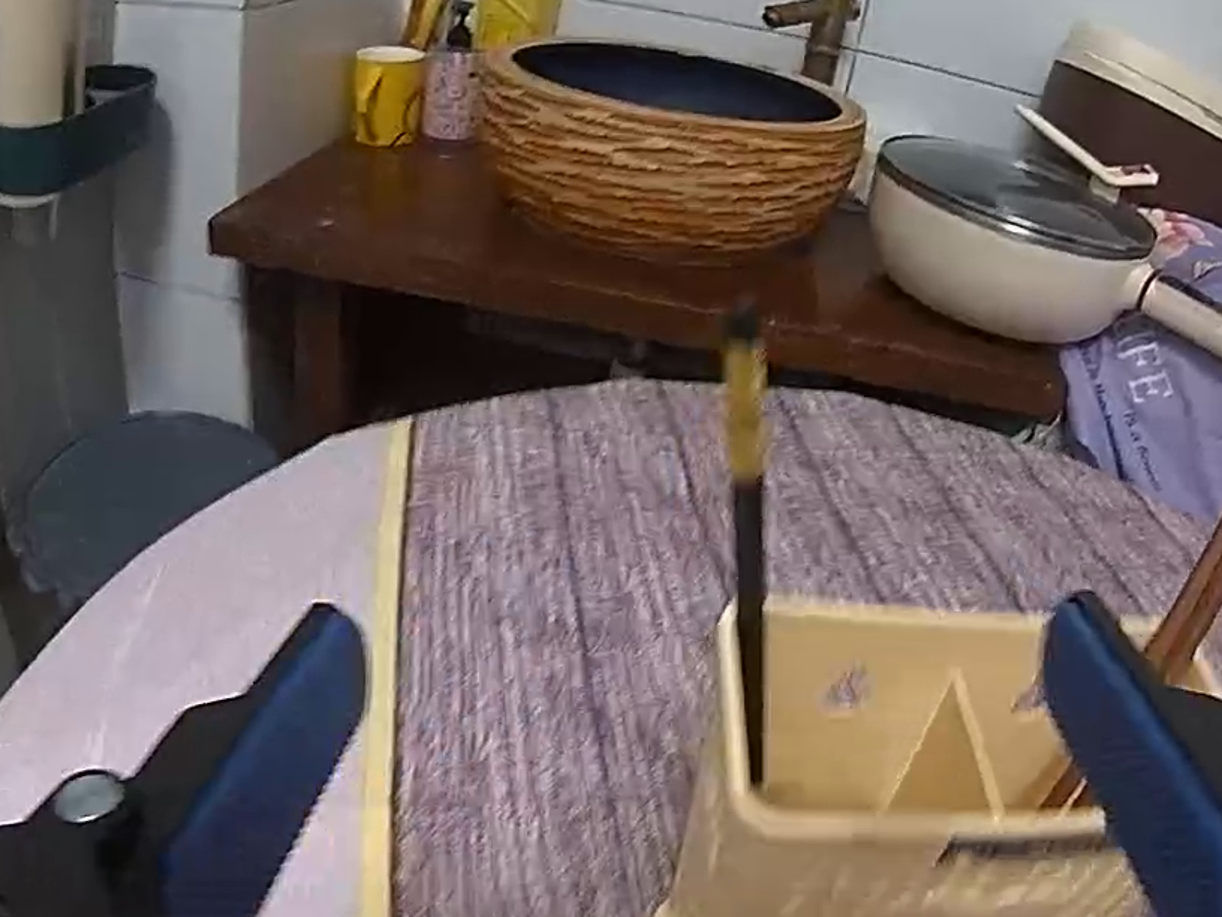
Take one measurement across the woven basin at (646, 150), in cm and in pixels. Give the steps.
Real size: about 34.1 cm
Edges: (480, 128), (850, 179)
Size in the image = sqrt((850 - 480)^2 + (179 - 128)^2) = 373 px
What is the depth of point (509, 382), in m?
1.06
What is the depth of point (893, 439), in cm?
61.8
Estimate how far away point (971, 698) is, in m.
0.25
